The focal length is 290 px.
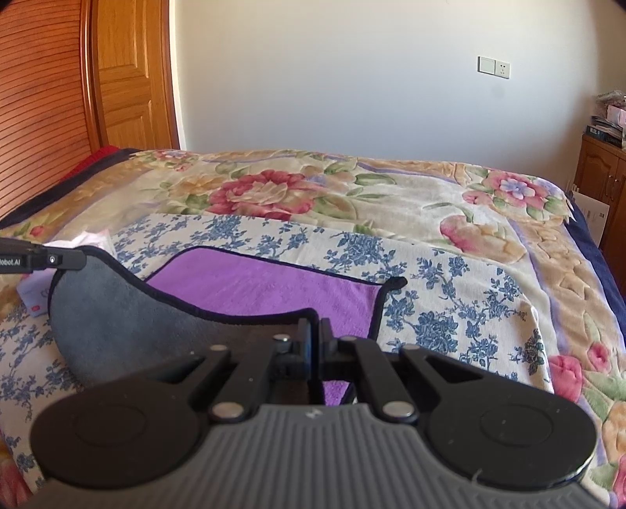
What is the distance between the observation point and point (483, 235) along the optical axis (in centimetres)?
44.1

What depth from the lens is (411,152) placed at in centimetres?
138.8

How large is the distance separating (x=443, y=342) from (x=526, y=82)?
4.886 feet

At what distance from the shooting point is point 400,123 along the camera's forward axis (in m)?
1.327

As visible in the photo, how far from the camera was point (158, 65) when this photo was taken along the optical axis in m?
1.358

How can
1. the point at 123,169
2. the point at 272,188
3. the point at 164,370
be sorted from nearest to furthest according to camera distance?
1. the point at 164,370
2. the point at 272,188
3. the point at 123,169

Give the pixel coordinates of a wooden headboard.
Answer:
(39, 118)

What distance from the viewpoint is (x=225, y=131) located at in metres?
1.671

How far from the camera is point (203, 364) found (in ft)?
0.247

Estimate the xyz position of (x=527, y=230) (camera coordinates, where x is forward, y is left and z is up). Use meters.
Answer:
(0.467, -0.431, 0.054)

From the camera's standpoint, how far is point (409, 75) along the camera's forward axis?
117.2cm

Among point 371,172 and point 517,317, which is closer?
point 517,317

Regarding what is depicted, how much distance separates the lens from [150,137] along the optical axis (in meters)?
1.518

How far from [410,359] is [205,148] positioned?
6.637ft

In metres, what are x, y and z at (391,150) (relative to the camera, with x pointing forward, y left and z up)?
(1.421, -0.408, 0.559)

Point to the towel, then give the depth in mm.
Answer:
[258,290], 314 mm

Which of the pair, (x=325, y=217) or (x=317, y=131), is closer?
(x=325, y=217)

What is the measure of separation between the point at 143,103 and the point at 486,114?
6.342 feet

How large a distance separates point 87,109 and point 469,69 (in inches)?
64.15
